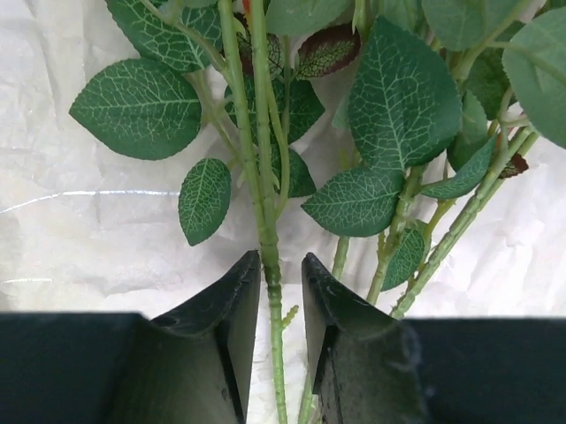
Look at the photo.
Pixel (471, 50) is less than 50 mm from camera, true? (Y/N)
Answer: N
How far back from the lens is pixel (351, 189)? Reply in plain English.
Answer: It's about 133 mm away.
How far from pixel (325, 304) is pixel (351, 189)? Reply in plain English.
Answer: That's roughly 57 mm.
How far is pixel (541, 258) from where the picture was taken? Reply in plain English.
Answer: Approximately 195 mm.
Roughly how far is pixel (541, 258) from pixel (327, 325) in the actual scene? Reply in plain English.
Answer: Just about 185 mm.
